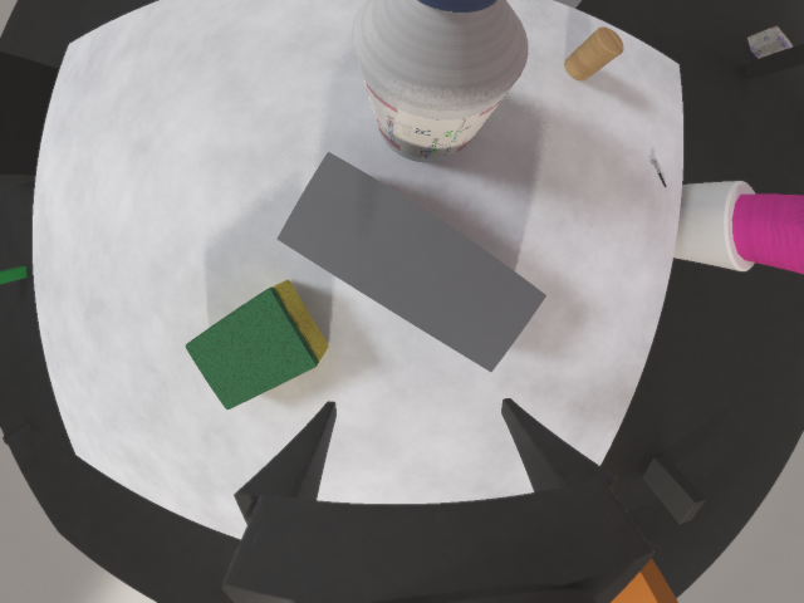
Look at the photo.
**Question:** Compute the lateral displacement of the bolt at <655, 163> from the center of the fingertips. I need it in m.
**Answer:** 0.197 m right

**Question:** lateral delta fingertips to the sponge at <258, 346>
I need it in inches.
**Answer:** 3.9 in left

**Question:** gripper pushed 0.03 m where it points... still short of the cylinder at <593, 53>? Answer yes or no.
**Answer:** yes

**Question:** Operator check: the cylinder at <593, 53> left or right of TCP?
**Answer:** right

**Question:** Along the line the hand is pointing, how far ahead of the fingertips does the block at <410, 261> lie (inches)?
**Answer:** about 1.4 in

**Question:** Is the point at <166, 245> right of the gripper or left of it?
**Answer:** left

